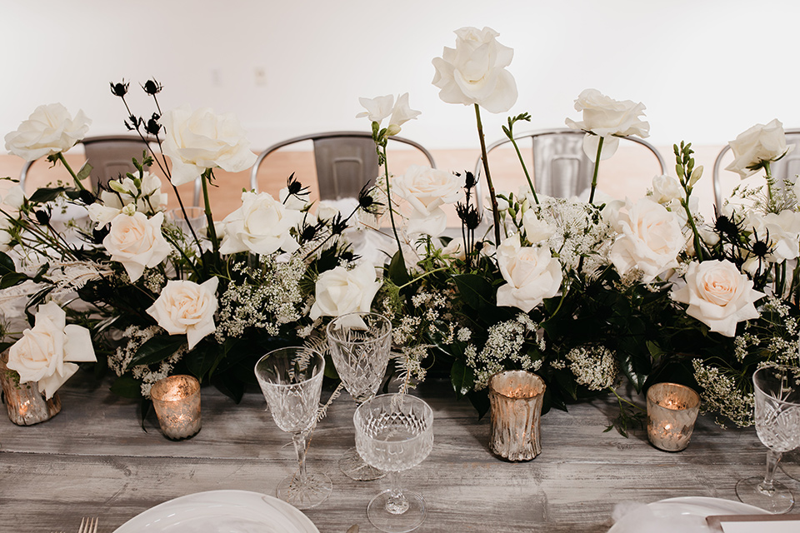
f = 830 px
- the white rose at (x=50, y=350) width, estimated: 3 inches
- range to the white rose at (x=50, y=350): 35 inches
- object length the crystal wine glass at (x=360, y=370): 7 inches
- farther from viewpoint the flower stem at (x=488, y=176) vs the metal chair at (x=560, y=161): the metal chair
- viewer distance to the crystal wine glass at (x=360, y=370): 34 inches
